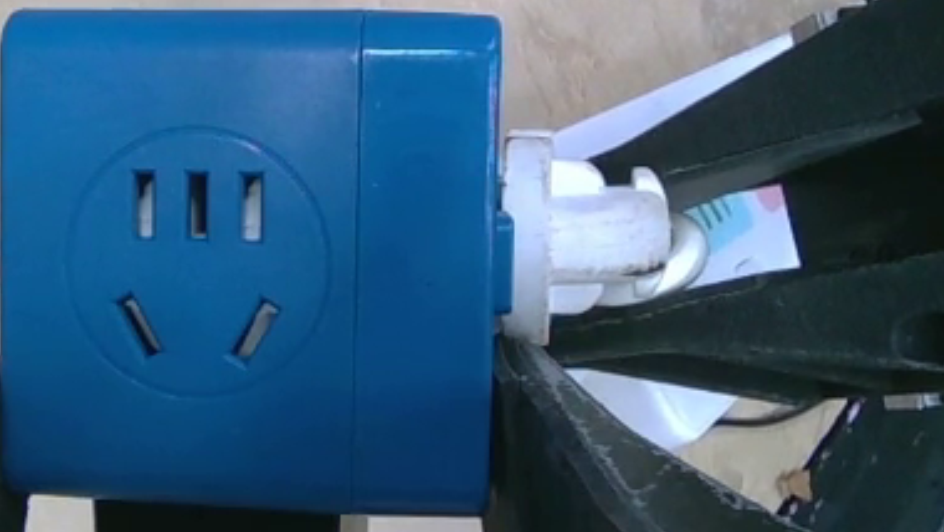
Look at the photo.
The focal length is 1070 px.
Question: Can you tell how far the white plug @ (607, 252) is from the camera?
Answer: 5.9 inches.

Question: In this image, is the blue cube socket @ (254, 227) narrower than 5 inches?
Answer: Yes.

Question: Distance of the blue cube socket @ (254, 227) from the lens?
Answer: 4.8 inches.

